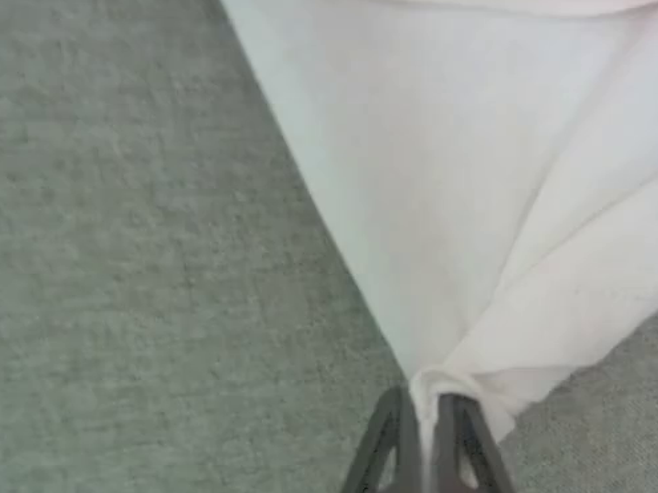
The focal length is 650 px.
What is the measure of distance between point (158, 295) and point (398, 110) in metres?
0.047

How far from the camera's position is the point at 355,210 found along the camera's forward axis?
0.108 m

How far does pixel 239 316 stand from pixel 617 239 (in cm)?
6.8

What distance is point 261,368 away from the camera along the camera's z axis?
0.106 m

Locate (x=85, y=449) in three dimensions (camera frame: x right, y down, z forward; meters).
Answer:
(-0.035, 0.030, 0.101)

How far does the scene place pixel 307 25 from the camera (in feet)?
0.347

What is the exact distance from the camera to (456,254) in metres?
0.111

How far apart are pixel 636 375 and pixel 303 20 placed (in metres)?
0.098

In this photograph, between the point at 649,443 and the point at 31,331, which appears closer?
the point at 31,331

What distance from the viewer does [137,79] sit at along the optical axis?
0.103 meters

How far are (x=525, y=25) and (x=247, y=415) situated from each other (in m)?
0.080

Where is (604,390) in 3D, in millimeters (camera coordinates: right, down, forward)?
(59, 31, 132)

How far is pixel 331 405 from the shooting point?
0.109m

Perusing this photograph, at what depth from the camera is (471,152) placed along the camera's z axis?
0.112 metres

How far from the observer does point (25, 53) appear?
0.326 feet

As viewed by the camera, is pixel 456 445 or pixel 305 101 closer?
pixel 456 445

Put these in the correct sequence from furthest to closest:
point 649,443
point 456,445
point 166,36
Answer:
1. point 649,443
2. point 166,36
3. point 456,445

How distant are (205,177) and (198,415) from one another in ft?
0.119

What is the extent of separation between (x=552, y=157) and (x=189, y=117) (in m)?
0.061

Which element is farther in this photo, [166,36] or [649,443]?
[649,443]

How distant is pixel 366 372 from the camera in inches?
4.32

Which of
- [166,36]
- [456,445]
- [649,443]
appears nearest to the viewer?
[456,445]

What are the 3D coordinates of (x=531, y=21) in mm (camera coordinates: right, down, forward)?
(35, -39, 113)
